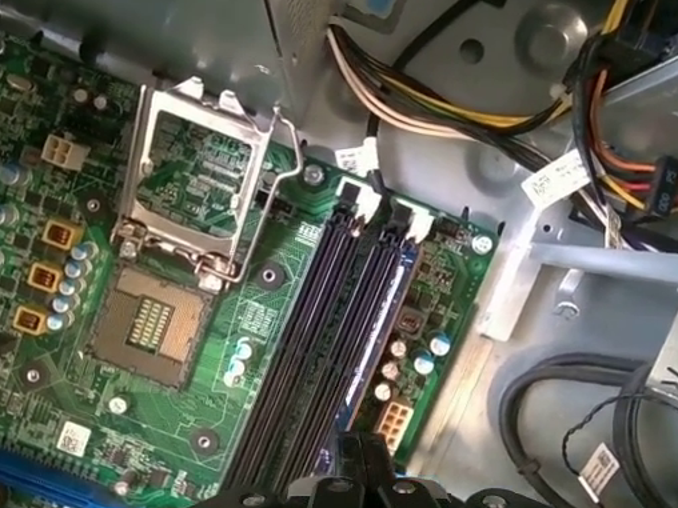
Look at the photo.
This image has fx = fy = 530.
For this image, determine the depth of the ram at pixel <387, 308>. (in m) Answer in a sentence. Answer: The ram at pixel <387, 308> is at a depth of 0.184 m.
In the actual world, the open processor socket at pixel <184, 247> is how far from pixel <614, 408>? (in m) Answer in a sentence. Answer: From the open processor socket at pixel <184, 247> to pixel <614, 408> it is 0.196 m.
What distance separates pixel <351, 20> from the camera? (in m) Answer in a sentence. Answer: The picture puts pixel <351, 20> at a depth of 0.214 m.
From this vantage point, how far off is the open processor socket at pixel <184, 247>? (in m) Answer in a sentence. Answer: The picture puts the open processor socket at pixel <184, 247> at a depth of 0.201 m.
